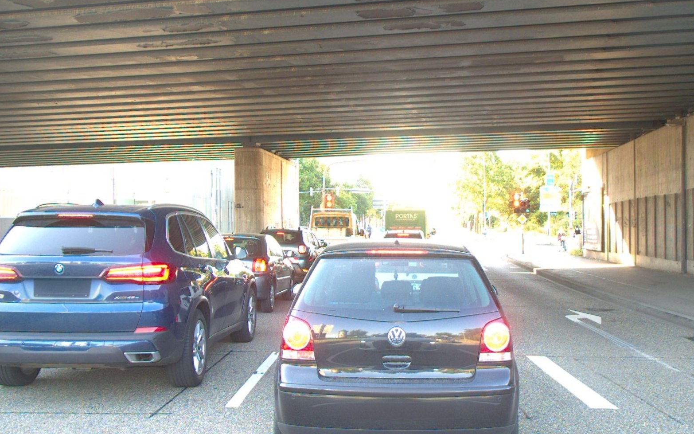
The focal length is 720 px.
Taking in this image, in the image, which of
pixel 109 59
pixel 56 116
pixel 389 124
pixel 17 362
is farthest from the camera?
pixel 389 124

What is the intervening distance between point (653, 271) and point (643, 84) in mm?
6490

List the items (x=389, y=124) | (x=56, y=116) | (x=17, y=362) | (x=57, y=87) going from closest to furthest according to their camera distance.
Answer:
1. (x=17, y=362)
2. (x=57, y=87)
3. (x=56, y=116)
4. (x=389, y=124)

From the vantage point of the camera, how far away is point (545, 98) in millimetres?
20508

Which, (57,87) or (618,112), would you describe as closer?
(57,87)

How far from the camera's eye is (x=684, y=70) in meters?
16.7

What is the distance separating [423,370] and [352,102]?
1724cm

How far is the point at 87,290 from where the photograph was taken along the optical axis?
6313 millimetres

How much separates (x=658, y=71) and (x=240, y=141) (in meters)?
18.9

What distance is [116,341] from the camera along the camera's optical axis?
6246mm

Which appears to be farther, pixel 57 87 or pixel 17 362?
pixel 57 87

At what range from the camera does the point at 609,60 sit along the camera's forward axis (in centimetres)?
1616

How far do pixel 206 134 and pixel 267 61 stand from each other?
12696 mm

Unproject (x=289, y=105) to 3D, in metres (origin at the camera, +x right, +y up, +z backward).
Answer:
(-1.70, 3.16, -21.39)

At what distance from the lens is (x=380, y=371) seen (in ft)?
14.1

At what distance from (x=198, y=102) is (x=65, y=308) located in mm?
15294

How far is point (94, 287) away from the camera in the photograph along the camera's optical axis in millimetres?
6239

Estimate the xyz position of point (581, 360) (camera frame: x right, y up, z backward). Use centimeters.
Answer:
(286, -167, -859)

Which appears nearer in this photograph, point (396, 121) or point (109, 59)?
point (109, 59)

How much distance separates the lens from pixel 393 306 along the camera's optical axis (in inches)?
174

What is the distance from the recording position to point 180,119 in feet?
78.4

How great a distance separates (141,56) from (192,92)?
406cm

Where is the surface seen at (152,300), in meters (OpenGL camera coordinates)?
(-1.71, -0.70, -6.38)
